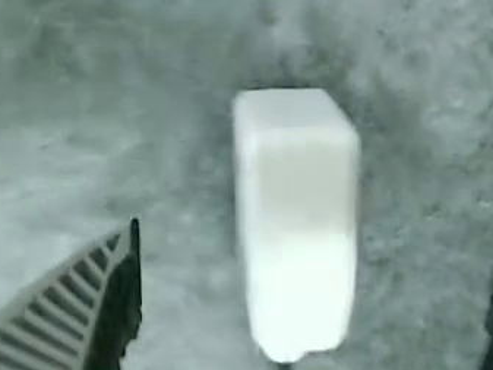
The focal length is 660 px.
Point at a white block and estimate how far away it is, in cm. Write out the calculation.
Location: (296, 218)
Endpoints: (294, 89), (304, 354)
Apparent span = √((304 − 294)² + (354 − 89)²) = 265 px
True span ≈ 5.4 cm
Depth = focal length × true span ÷ apparent span = 660 × 5.4 ÷ 265 = 13.4 cm
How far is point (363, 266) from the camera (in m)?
0.155
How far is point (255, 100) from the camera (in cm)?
13.5
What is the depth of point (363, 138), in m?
0.145
